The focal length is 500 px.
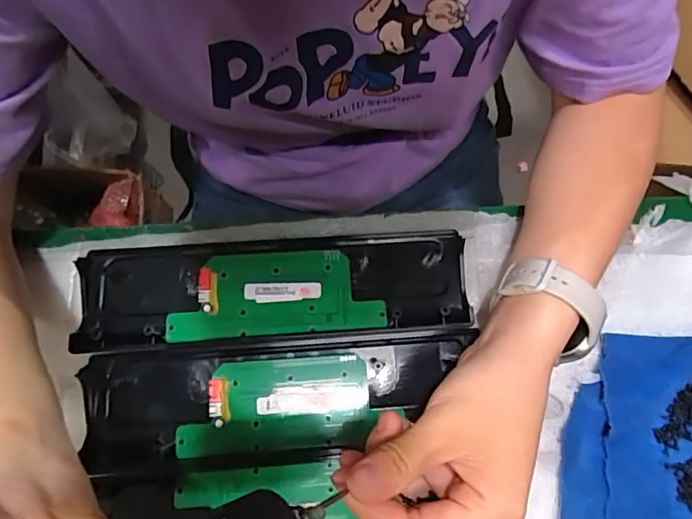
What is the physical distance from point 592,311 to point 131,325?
0.908ft

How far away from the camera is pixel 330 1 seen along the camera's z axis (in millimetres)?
253

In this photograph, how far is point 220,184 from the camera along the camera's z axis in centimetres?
54.7

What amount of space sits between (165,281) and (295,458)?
14.2 centimetres

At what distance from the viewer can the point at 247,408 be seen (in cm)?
30.9

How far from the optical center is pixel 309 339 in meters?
0.32

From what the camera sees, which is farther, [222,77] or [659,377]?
[659,377]

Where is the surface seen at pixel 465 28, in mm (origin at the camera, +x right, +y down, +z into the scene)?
(68, -132, 280)

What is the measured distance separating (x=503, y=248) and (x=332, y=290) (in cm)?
12.3

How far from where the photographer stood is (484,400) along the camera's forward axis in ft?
0.75

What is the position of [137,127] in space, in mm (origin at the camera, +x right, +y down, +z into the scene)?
(-466, -295, 1133)

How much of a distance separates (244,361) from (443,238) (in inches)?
6.06

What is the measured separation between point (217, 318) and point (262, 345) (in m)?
0.03

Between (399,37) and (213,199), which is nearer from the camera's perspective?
(399,37)

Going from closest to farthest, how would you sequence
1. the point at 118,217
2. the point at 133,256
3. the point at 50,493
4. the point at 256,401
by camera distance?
the point at 50,493
the point at 256,401
the point at 133,256
the point at 118,217

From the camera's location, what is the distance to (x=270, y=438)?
12.09 inches

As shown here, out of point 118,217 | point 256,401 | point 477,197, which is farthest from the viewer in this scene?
point 118,217

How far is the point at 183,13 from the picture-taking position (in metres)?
0.24

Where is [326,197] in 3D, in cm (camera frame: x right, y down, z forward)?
(-2.0, -6.1, 49.4)

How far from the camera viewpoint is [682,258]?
0.34m

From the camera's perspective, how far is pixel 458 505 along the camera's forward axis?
0.716 feet

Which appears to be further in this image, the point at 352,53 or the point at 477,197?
the point at 477,197

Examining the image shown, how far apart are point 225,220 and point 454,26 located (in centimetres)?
36.9
